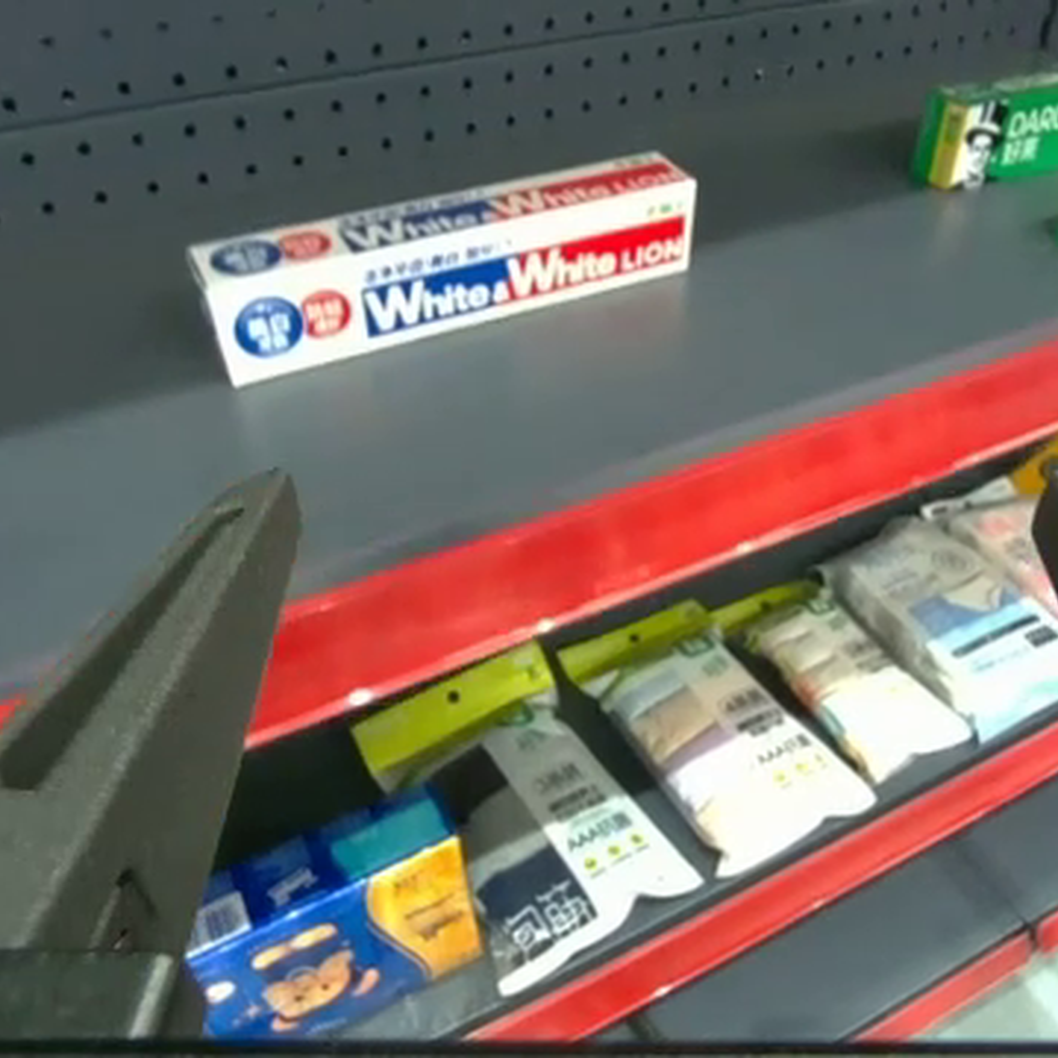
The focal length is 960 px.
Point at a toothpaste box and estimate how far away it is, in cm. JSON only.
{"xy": [351, 283], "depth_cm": 38.3}
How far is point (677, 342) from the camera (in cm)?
40.8
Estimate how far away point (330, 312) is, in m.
0.39
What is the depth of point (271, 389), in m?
0.39
